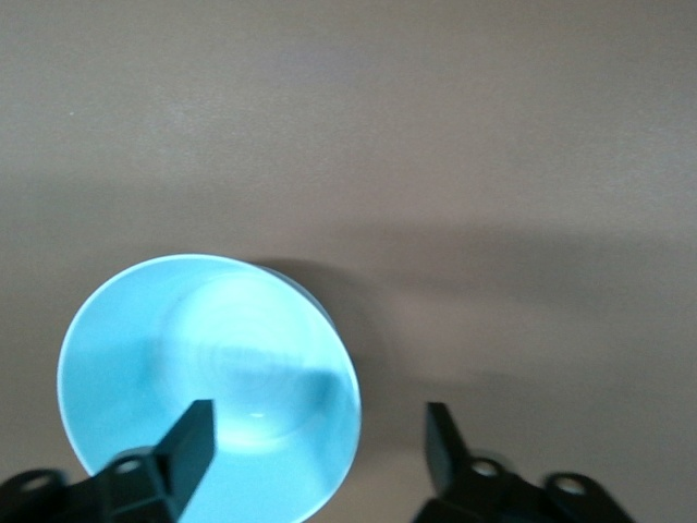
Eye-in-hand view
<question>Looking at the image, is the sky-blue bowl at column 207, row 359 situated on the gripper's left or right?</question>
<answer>left</answer>
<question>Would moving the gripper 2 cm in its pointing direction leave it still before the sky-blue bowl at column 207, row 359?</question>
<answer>yes</answer>
